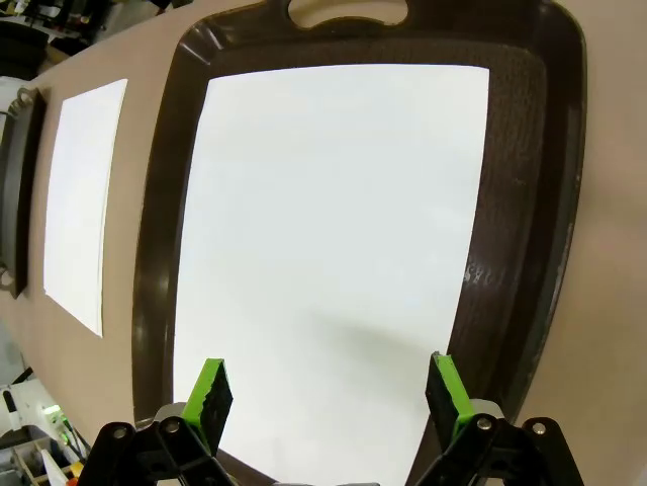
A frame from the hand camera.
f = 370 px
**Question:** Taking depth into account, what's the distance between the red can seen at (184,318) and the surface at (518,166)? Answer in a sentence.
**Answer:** I don't see any red can in this image.

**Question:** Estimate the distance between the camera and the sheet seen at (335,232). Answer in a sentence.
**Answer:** Its depth is about 21.2 centimeters.

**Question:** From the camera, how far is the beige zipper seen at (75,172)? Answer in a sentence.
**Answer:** This photo doesn't show any beige zipper.

